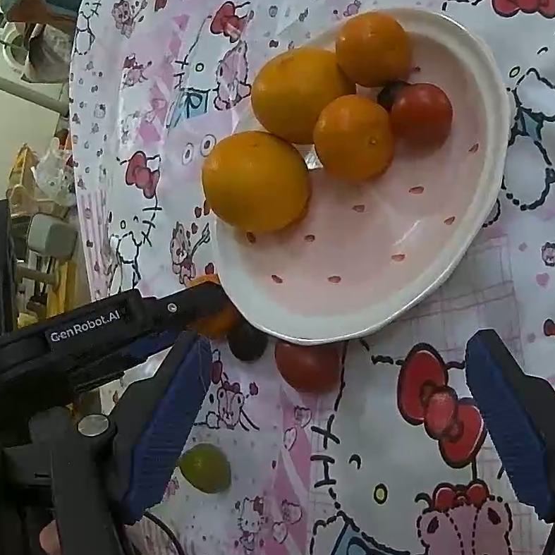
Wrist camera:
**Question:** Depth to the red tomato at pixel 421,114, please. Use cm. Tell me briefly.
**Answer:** 21 cm, roughly.

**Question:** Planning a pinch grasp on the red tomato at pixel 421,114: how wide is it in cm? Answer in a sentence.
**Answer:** I'd say 3 cm.

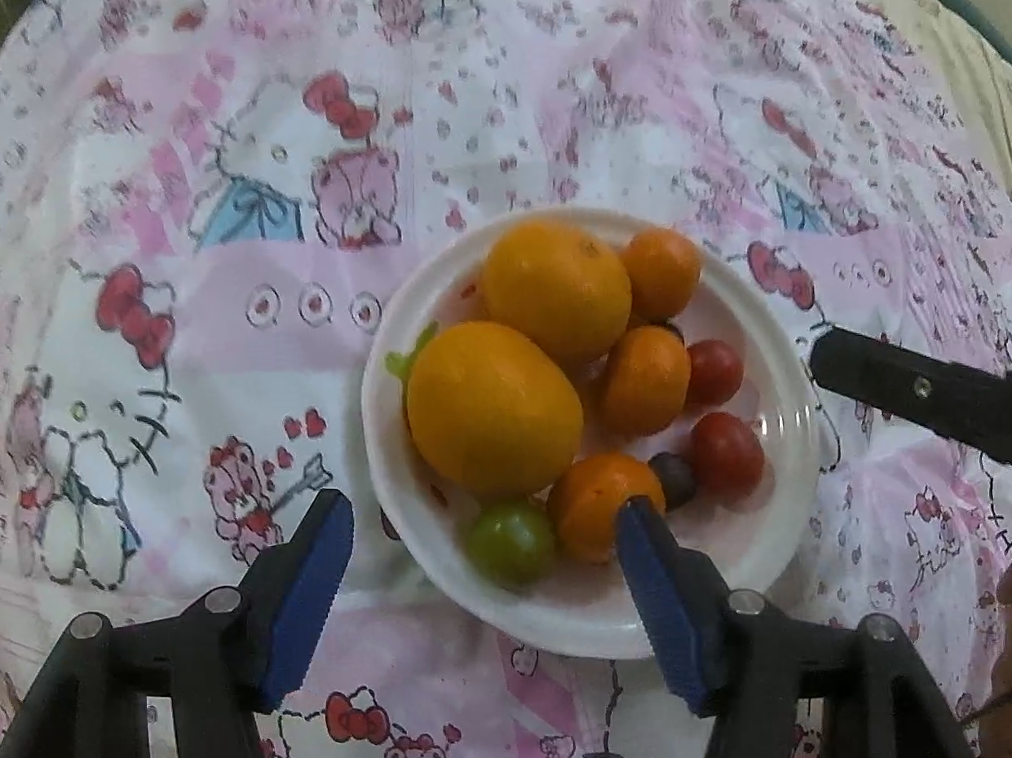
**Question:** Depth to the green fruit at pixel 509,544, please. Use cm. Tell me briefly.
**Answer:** 16 cm, roughly.

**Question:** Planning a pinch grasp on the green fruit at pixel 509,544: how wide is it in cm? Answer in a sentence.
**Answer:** I'd say 3 cm.

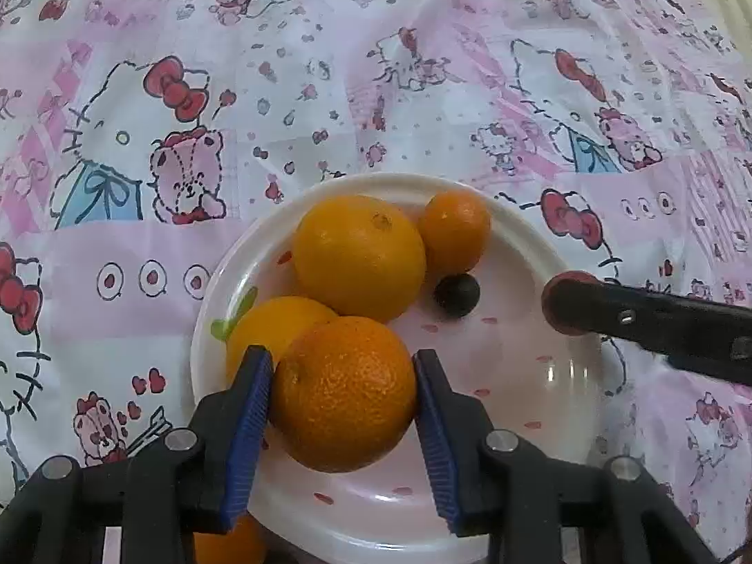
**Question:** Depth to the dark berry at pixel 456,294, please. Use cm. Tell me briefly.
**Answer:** 21 cm, roughly.

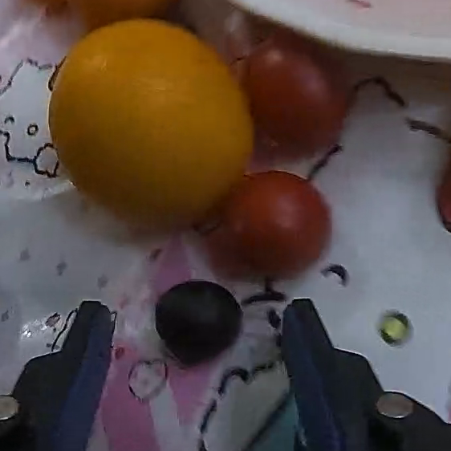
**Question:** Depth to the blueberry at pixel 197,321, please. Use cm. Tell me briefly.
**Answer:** 13 cm, roughly.

